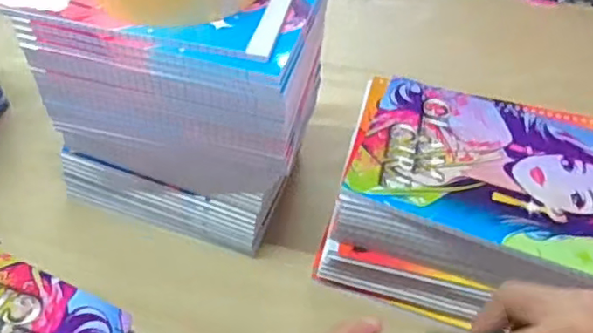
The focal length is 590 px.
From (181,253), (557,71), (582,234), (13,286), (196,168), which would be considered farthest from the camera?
(557,71)

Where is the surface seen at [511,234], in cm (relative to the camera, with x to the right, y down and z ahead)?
(14.4, 4.6, 42.7)

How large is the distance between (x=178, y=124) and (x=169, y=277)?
16.5 cm

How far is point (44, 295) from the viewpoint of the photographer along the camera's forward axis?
377 millimetres

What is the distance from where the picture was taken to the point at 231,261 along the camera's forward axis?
21.52 inches

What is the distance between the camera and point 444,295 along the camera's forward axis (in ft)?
1.586

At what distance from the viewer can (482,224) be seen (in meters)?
0.431

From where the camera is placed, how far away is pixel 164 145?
46.6cm

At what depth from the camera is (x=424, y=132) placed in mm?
497

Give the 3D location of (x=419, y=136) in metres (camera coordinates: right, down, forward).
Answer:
(0.098, -0.025, 0.493)

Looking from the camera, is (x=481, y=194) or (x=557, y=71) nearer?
(x=481, y=194)

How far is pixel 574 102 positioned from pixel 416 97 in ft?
1.067

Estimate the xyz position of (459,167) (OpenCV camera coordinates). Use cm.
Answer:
(12.3, 0.0, 47.1)

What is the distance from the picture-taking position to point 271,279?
1.758ft

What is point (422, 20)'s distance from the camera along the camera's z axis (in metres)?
0.841

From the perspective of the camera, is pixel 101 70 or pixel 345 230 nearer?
pixel 101 70

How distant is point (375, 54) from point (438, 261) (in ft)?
1.408

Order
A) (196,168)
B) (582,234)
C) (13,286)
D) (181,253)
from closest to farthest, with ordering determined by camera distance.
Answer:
1. (13,286)
2. (582,234)
3. (196,168)
4. (181,253)

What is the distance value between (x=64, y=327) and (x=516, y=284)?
27.8 centimetres

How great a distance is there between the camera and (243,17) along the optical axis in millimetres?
402

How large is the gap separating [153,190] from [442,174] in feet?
0.818

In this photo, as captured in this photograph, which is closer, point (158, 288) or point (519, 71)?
point (158, 288)

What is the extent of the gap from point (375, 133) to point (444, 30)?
406 mm
